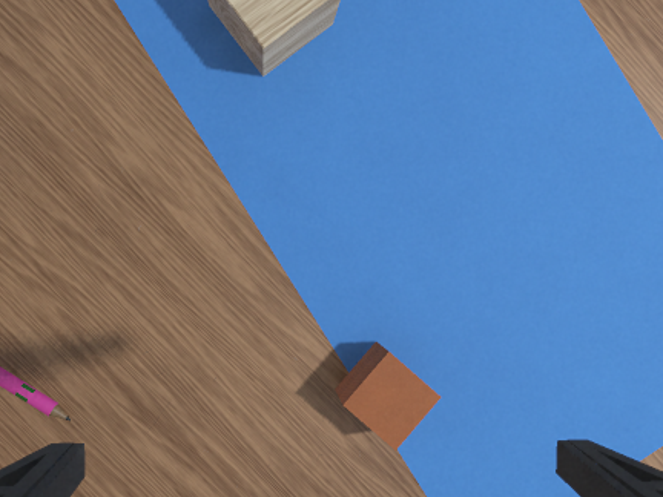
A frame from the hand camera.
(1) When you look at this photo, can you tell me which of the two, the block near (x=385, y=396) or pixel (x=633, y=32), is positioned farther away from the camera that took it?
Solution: Pixel (x=633, y=32).
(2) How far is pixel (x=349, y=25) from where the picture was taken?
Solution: About 35.9 centimetres.
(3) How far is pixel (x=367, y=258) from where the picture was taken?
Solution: About 36.0 centimetres.
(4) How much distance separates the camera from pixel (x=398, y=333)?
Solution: About 36.2 centimetres.
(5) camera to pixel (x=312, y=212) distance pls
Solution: About 35.6 centimetres.
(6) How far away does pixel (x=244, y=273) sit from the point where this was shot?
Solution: About 35.2 centimetres.
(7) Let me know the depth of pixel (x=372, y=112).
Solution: About 36.0 centimetres.
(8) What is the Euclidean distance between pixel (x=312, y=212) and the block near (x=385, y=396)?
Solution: About 11.1 centimetres.
